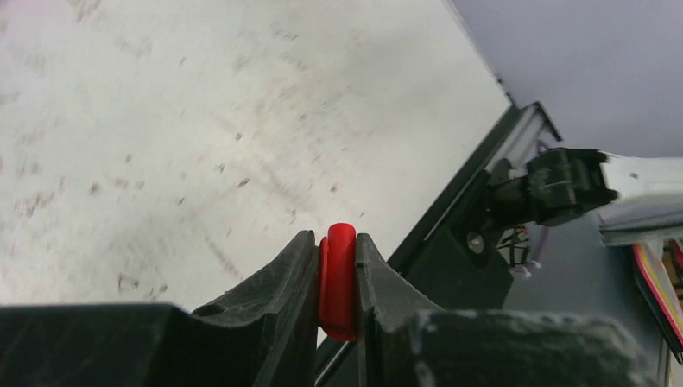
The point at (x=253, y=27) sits 39.9 cm from the camera.
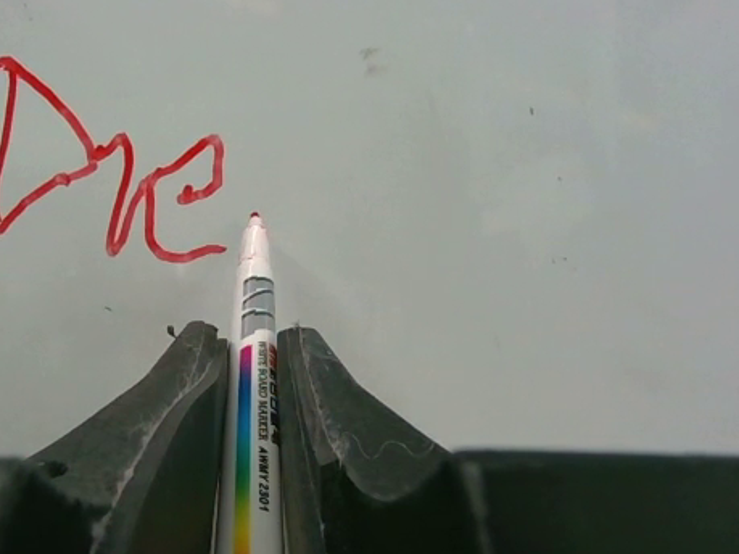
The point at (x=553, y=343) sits 23.2 cm from the camera.
